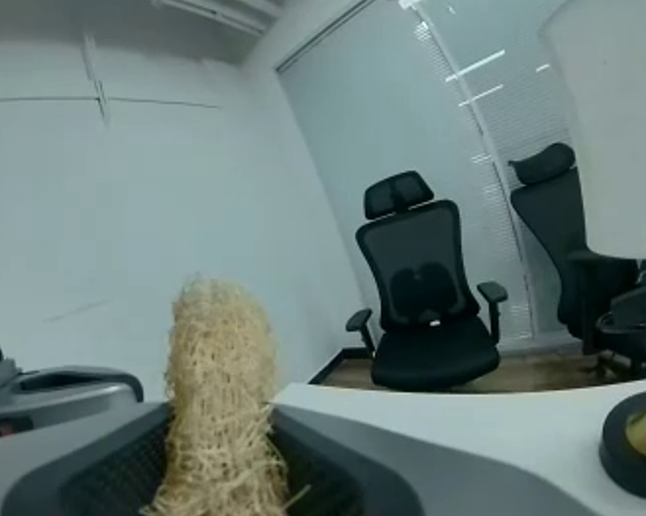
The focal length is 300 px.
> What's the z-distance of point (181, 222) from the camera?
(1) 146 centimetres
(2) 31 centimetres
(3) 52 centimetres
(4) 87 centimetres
1
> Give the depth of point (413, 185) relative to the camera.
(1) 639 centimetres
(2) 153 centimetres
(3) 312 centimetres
2
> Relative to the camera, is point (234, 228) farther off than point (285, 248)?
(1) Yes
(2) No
2
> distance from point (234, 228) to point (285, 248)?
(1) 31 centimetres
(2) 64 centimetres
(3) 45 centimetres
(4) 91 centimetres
3
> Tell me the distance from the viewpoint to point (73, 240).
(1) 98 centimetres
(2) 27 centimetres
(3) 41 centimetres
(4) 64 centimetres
1
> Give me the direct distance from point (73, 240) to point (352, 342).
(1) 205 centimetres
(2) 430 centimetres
1
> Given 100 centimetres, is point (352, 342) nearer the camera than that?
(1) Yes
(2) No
2
